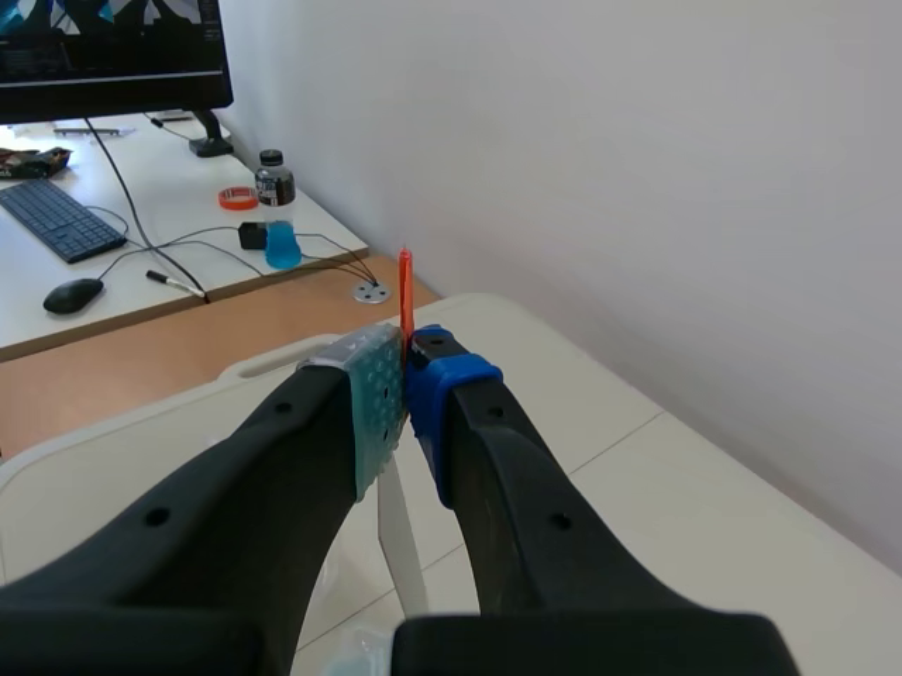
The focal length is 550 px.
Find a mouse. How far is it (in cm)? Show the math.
Location: (71, 296)
Opposite edges: (49, 311), (98, 279)
Size in the image = sqrt((98 - 49)**2 + (311 - 279)**2) = 59 px
Physical size ~ 9.6 cm
Distance = focal length * physical size / size in the image = 550 * 9.6 / 59 = 89.5 cm
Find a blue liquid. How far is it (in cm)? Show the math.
Location: (283, 252)
Opposite edges: (283, 221), (283, 269)
Size in the image = 269 - 221 = 48 px
Physical size ~ 9.4 cm
Distance = focal length * physical size / size in the image = 550 * 9.4 / 48 = 107.7 cm
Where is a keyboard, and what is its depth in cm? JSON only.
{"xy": [76, 235], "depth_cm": 110.3}
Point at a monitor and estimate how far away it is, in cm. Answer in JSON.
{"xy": [76, 57], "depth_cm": 112.8}
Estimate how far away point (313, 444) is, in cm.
8.9
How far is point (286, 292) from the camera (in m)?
1.048
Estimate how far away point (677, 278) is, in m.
0.665
